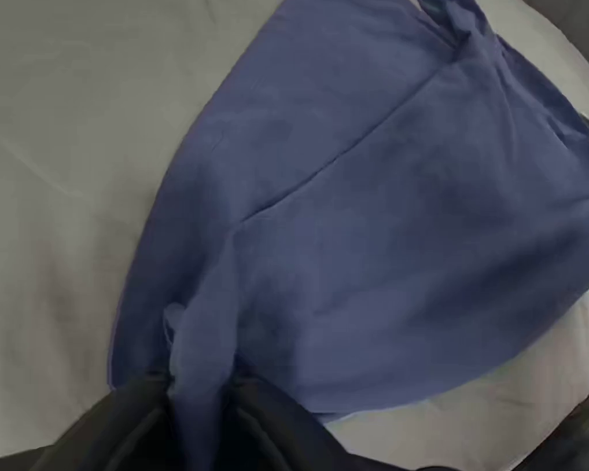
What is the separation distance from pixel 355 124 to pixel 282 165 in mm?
63

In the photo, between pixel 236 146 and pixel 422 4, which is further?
pixel 422 4

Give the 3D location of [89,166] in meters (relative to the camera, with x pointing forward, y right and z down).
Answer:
(0.137, -0.099, -0.034)

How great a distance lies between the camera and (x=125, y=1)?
0.188m

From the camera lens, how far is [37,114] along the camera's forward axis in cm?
13.3

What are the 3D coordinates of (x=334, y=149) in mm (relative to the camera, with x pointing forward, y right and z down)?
(200, 26, -52)

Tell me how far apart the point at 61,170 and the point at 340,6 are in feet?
0.862

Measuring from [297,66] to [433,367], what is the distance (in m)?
0.214

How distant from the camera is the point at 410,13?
277 mm

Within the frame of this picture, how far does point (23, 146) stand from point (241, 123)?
0.124m

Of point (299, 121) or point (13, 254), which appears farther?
point (299, 121)

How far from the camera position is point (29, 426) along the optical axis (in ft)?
0.334

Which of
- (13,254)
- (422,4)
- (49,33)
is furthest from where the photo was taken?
(422,4)

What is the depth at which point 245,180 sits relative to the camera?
0.171m

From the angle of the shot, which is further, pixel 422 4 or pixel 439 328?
pixel 422 4

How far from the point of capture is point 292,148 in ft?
0.622

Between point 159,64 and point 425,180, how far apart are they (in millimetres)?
185

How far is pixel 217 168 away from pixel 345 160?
8.0cm

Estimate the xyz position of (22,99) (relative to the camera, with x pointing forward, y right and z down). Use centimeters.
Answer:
(13.2, -15.2, -8.0)

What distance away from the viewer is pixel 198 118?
6.50 inches

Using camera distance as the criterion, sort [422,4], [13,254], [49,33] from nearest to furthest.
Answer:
1. [13,254]
2. [49,33]
3. [422,4]

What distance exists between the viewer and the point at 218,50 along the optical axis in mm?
187

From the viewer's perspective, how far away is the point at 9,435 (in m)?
0.096
